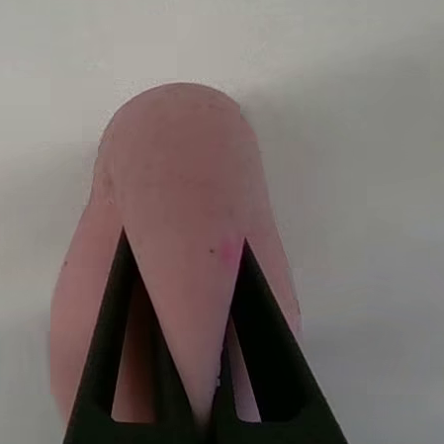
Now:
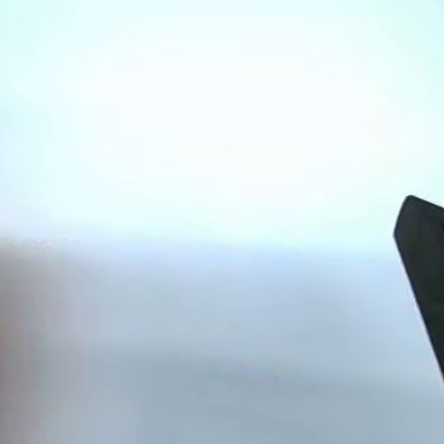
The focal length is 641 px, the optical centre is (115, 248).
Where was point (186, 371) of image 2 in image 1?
out of view
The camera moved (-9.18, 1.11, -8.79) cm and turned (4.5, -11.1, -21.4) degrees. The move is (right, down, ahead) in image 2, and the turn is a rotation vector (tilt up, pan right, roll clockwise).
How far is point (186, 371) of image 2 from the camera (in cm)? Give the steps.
Same point in image 1: out of view, so can't triangulate
Estimated depth ≈ 29.4 cm
